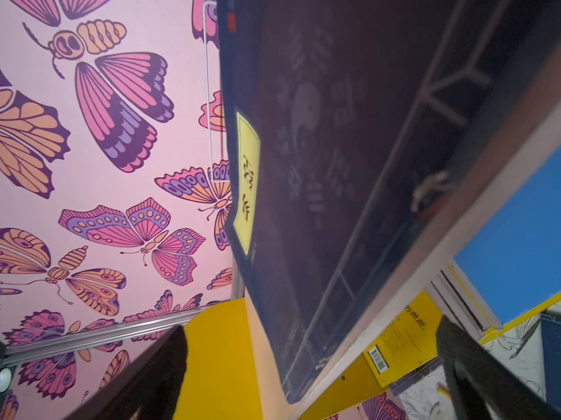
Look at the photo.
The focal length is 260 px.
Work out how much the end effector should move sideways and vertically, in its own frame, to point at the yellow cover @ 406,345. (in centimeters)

right 13.1 cm; down 25.3 cm

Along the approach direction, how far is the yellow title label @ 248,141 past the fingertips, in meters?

0.072 m

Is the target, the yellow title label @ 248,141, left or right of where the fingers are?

left

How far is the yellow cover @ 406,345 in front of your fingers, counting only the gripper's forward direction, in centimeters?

17.5 cm

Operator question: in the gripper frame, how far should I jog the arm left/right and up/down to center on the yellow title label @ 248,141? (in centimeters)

left 3.5 cm; up 5.0 cm

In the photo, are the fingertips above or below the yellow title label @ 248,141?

below

